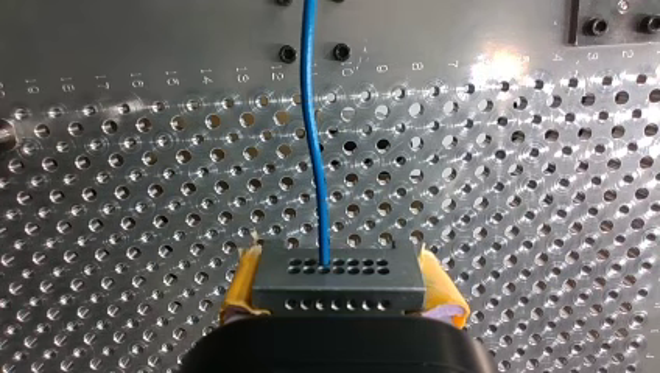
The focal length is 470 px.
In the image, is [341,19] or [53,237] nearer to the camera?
[341,19]

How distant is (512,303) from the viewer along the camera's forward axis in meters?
0.314

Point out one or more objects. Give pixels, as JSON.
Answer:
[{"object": "blue cable", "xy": [316, 156]}, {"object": "connector", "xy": [340, 275]}]

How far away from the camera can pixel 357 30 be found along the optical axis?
0.859ft

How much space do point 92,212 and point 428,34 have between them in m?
0.227

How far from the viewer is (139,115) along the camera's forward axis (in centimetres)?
27.4

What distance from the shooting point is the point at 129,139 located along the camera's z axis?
0.278 metres

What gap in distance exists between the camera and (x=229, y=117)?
0.902 ft

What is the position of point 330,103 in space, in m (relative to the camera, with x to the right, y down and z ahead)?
(-0.001, -0.056, 0.274)

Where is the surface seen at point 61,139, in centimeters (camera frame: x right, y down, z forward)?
(-15.9, -3.6, 27.7)

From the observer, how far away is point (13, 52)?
10.31 inches

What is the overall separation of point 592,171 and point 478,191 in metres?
0.070

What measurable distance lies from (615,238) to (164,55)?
300 mm

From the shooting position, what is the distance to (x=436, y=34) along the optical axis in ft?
0.864

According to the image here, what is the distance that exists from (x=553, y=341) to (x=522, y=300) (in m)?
0.038

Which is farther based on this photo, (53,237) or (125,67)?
(53,237)

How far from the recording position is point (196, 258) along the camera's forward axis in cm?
30.1
